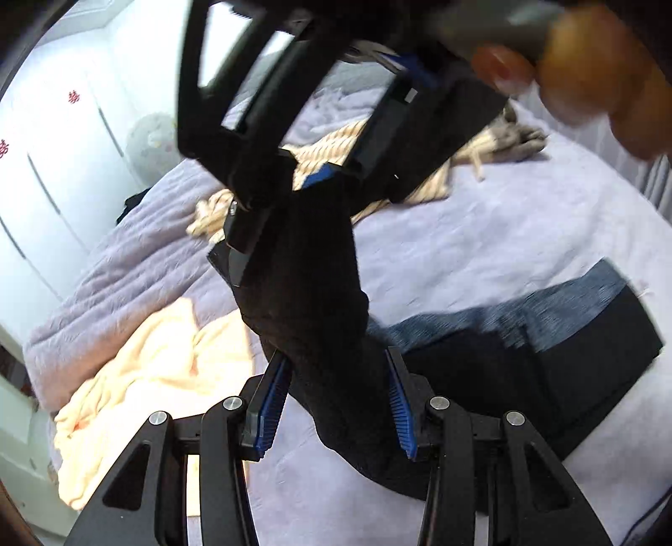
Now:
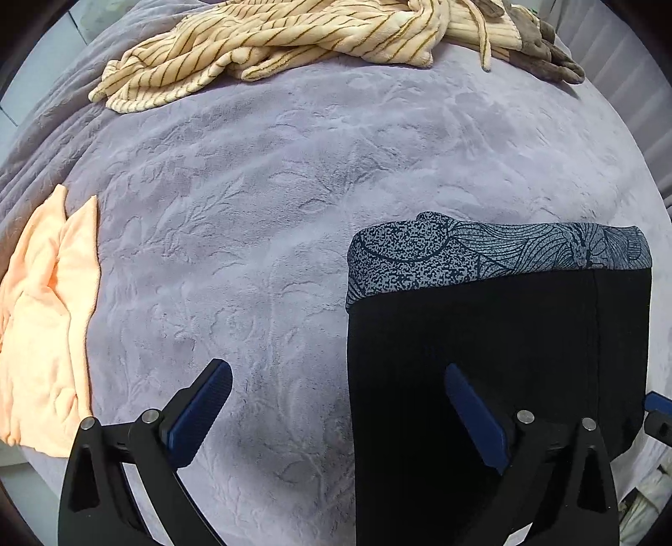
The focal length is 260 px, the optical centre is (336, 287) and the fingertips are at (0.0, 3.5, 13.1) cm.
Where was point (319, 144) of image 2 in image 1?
[405, 268]
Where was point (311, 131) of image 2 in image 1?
[398, 261]
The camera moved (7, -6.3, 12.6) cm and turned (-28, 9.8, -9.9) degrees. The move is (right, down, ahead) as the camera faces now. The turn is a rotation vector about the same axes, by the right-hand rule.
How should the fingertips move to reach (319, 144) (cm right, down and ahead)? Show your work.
Match in image 1: (405, 268)
Lens distortion: too large to triangulate
Depth by eye ~ 18.4 cm
Right of the camera ~ -1.3 cm
Down from the camera ~ -11.4 cm
From the fingertips = (right, down, depth) - fingertips = (-1.3, -11.4, 18.4) - (0.0, 3.5, 13.1) = (-1.3, -14.9, 5.3) cm
Would the fingertips close on that exact spot? no
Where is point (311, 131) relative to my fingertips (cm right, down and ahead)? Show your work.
Match in image 1: (398, 261)
Lens distortion: too large to triangulate
Depth by eye ~ 18.8 cm
Right of the camera ~ -2.1 cm
Down from the camera ~ -13.0 cm
From the fingertips = (right, down, depth) - fingertips = (-2.1, -13.0, 18.8) - (0.0, 3.5, 13.1) = (-2.1, -16.5, 5.7) cm
Would the fingertips close on that exact spot? no
